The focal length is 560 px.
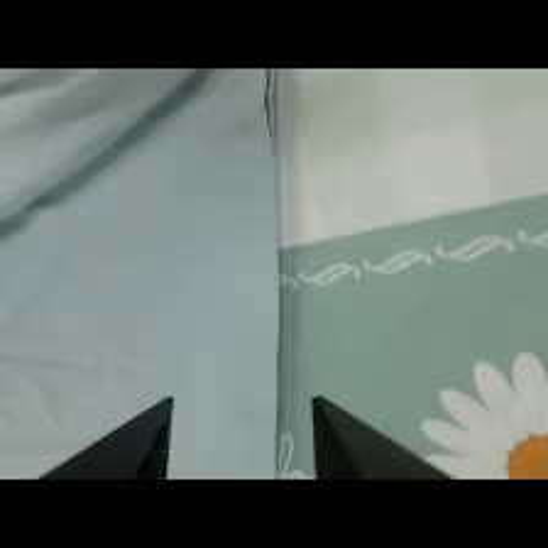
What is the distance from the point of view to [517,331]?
0.258 m

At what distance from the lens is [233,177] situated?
312mm

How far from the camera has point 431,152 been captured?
26.6cm

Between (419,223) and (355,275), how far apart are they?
40 mm

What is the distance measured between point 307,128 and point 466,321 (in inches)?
4.91

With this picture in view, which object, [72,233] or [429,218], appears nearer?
[429,218]

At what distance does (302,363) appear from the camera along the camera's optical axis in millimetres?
314

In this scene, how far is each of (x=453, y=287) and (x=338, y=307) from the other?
0.190 feet

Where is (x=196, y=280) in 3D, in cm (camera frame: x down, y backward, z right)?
(-1.5, -33.5, -2.5)

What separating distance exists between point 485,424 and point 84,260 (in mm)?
257

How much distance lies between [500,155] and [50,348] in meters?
0.306

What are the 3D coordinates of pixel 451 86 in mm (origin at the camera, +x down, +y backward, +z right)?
(-99, -257, 97)

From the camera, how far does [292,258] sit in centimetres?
30.4

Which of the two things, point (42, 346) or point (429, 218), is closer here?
point (429, 218)

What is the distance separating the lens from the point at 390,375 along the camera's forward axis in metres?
0.289

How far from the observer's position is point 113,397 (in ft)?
1.264

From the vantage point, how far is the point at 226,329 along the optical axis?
1.090ft

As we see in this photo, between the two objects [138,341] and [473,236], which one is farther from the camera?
[138,341]

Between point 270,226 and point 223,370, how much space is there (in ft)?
0.306

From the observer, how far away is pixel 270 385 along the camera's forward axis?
328 millimetres

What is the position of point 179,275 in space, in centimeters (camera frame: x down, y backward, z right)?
(-1.8, -34.0, -3.5)
